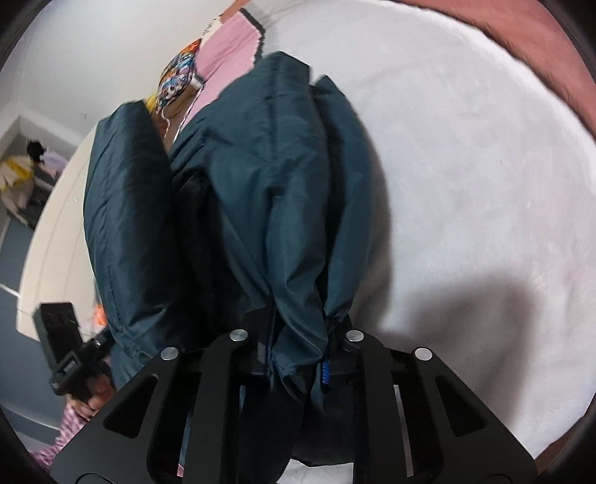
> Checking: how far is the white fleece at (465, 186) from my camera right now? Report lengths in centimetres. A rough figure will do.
10 cm
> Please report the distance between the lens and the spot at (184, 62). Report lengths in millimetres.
827 mm
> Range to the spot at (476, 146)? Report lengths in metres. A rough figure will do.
0.10 m
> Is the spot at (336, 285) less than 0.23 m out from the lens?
Yes
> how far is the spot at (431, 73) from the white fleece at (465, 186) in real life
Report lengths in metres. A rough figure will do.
0.12 m
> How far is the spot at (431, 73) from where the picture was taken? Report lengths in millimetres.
136 mm
